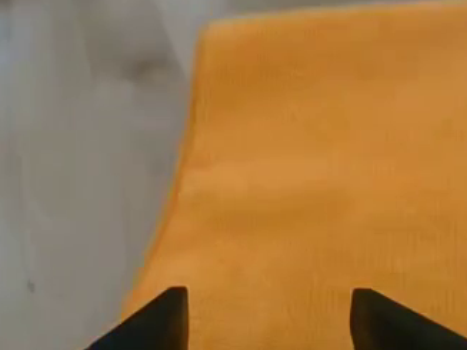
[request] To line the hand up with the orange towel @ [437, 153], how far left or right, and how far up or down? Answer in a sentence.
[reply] Pointing the fingers straight at the orange towel calls for a shift of 6.5 cm right and 2.2 cm up.
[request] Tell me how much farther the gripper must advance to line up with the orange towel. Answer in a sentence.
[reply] The fingertips would come level with the orange towel after a forward move of 7.5 cm.
